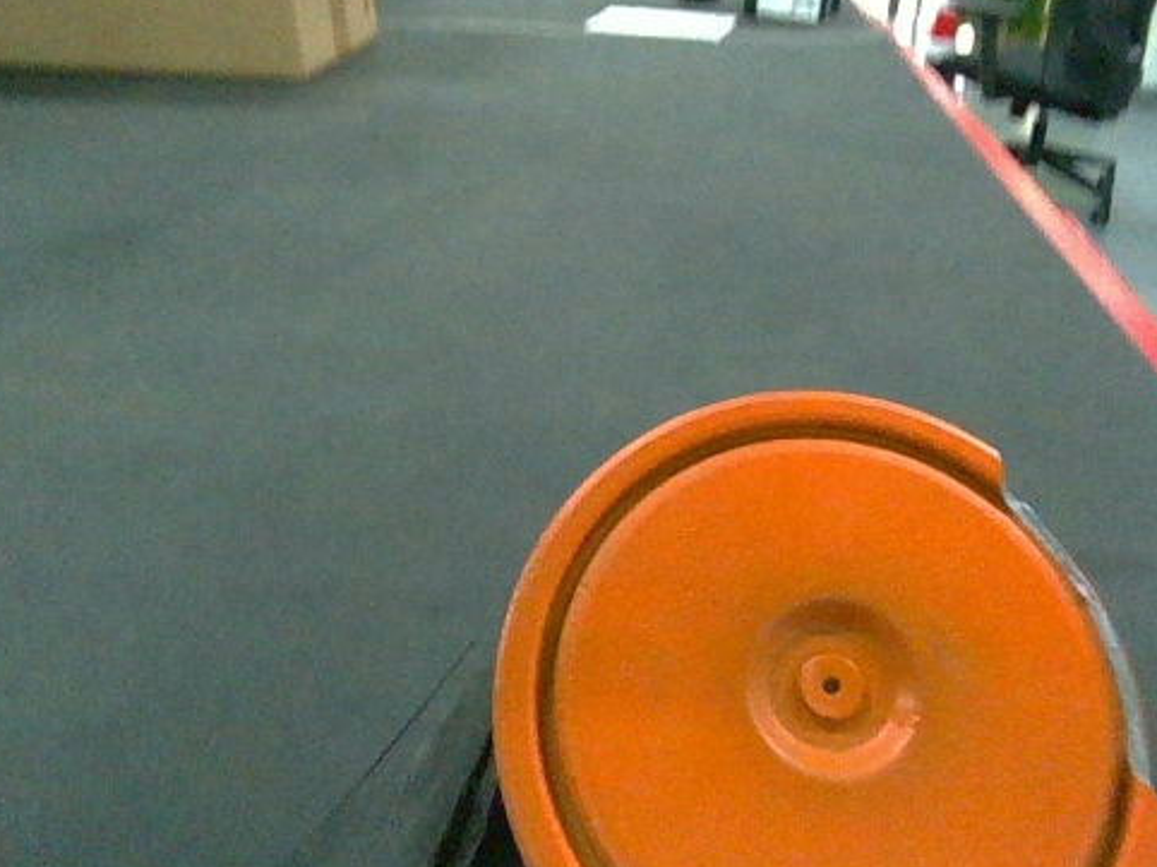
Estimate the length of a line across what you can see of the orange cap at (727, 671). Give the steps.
Physical span ≈ 4.5 cm
Opposite edges: (498, 671), (1124, 671)
Span in pixels = 1124 - 498 = 626 px
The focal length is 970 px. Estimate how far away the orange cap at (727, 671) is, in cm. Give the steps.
Distance from the camera = focal length · physical span / span in pixels = 970 · 4.5 / 626 = 7.0 cm
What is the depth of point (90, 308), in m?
0.639
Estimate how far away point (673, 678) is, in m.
0.069
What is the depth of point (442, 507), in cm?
46.6
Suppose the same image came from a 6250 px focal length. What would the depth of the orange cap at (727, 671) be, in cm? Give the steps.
Distance from the camera = focal length · physical span / span in pixels = 6250 · 4.5 / 626 = 44.9 cm
